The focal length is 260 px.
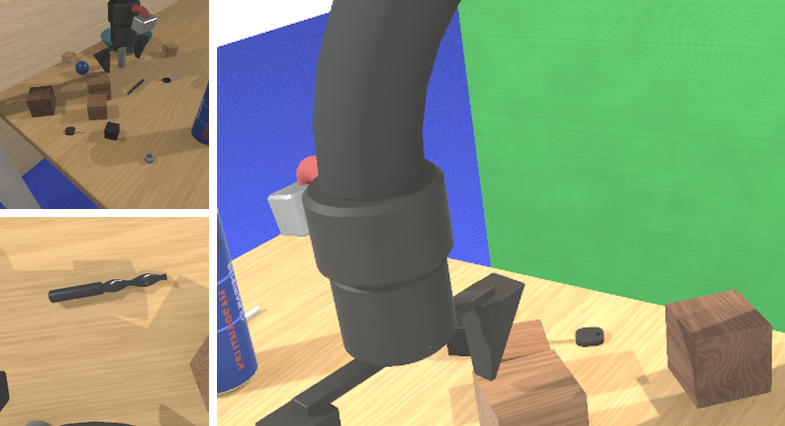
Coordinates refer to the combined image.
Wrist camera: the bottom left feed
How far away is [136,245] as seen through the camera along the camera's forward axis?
156mm

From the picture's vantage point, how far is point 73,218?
158mm

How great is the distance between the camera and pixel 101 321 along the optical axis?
0.174 metres

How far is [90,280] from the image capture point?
167 mm

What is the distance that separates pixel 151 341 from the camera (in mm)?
172

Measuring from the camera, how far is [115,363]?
18.1cm

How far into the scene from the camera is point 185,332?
16.7 cm

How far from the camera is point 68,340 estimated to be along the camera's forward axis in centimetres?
18.1
